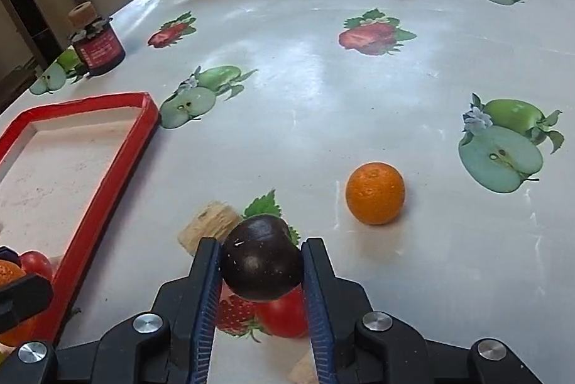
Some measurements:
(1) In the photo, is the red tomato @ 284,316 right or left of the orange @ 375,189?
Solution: left
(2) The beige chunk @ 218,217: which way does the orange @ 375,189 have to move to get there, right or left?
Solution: left
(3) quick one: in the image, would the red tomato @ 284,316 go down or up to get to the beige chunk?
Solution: up
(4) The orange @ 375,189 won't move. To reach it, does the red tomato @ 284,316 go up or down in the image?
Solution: up
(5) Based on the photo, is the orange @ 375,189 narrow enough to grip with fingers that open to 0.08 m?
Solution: yep
